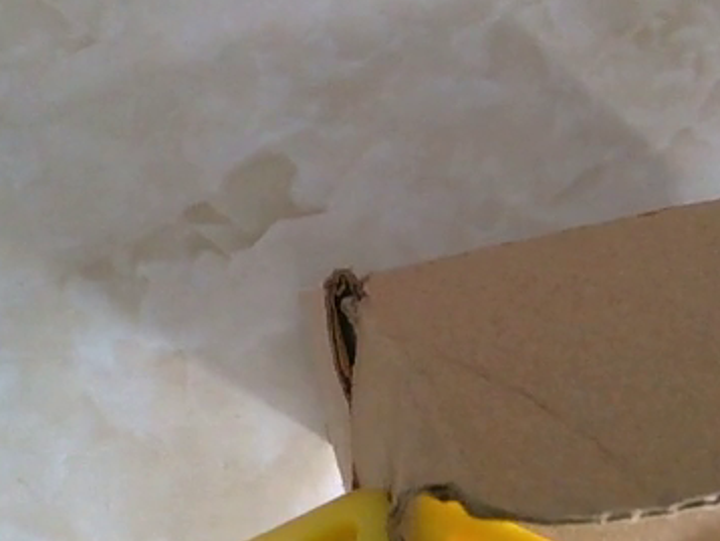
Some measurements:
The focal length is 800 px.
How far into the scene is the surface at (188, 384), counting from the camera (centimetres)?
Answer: 25.3 cm
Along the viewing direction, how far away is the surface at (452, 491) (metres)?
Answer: 0.074 m
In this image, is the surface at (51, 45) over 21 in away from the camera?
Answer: No
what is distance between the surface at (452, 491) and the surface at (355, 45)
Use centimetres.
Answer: 22.1 cm
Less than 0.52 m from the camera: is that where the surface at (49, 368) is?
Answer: Yes
